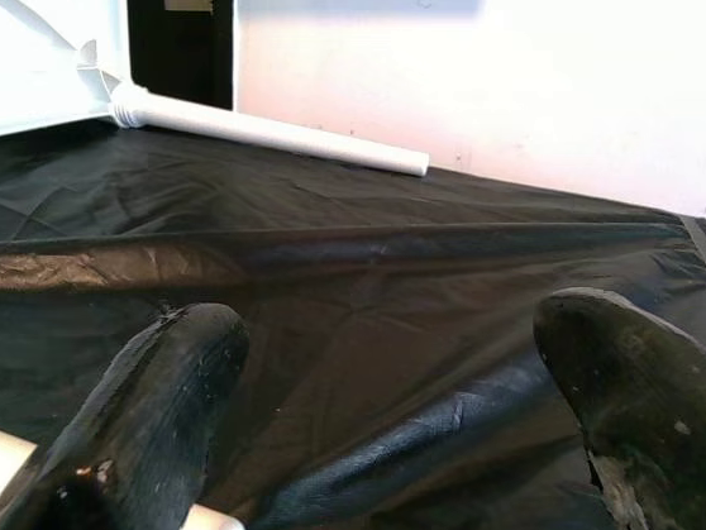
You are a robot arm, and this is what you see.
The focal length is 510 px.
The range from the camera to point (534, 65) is 0.637 meters.
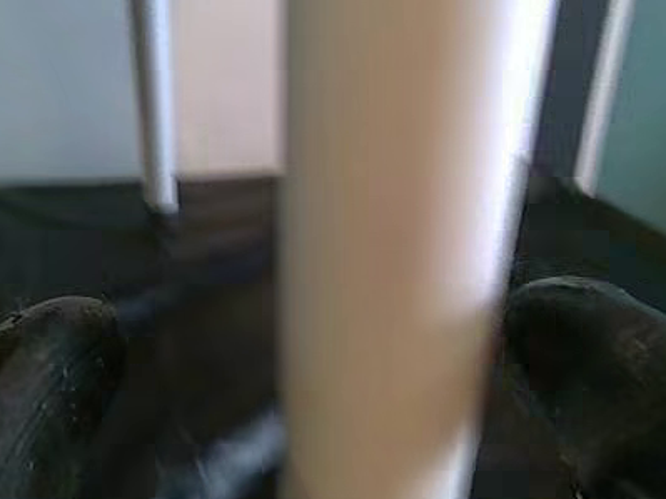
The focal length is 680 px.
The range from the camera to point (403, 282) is 0.082 meters.
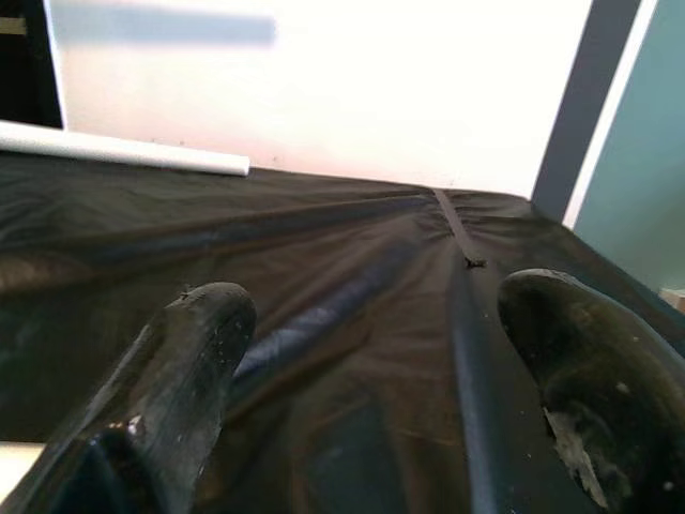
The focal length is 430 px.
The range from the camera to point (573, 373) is 0.072 meters.
